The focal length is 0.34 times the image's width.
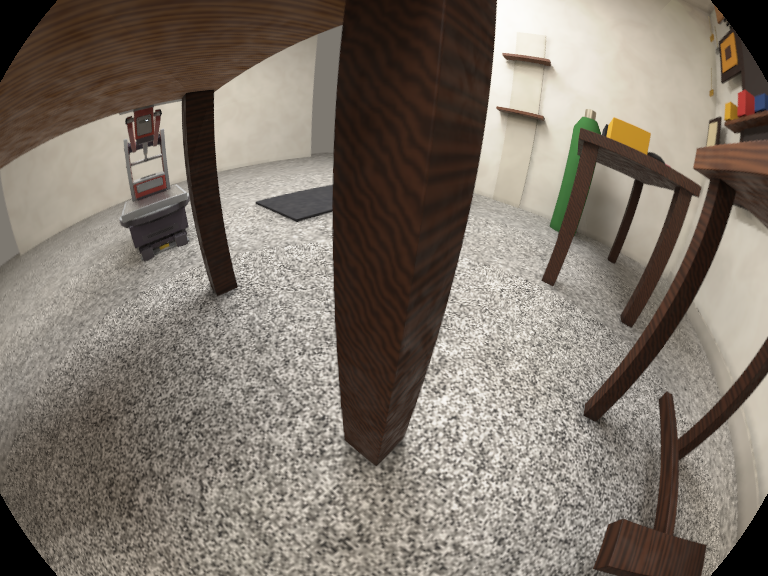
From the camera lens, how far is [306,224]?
56.52 inches

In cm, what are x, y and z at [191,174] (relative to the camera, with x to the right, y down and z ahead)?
(-57.0, -33.6, 58.0)

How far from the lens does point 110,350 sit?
0.520 m

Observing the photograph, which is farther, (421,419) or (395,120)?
(421,419)

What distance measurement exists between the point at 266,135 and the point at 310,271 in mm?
3939

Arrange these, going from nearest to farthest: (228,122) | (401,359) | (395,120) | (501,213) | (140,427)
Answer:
(395,120)
(401,359)
(140,427)
(501,213)
(228,122)

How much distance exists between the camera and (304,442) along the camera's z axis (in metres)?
0.465

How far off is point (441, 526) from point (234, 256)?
1.240 metres

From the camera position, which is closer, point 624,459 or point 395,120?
point 395,120

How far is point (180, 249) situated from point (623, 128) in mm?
2274

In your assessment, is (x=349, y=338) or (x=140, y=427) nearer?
(x=349, y=338)

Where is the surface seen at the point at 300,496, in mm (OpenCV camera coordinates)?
(-156, 391, 365)

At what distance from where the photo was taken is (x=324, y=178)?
259.4cm

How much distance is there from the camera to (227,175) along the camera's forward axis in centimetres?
291.6

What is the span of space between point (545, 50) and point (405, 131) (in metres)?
2.907

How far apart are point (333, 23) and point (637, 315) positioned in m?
1.462

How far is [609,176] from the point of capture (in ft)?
5.269

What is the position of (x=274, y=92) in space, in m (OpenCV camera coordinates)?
(-1.814, -3.238, 3.236)

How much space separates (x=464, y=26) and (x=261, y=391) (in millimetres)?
707

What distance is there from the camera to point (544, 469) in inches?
16.26

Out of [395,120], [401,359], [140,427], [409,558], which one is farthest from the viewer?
[140,427]

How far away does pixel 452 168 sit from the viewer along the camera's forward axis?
0.558ft

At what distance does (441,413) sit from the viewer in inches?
21.76
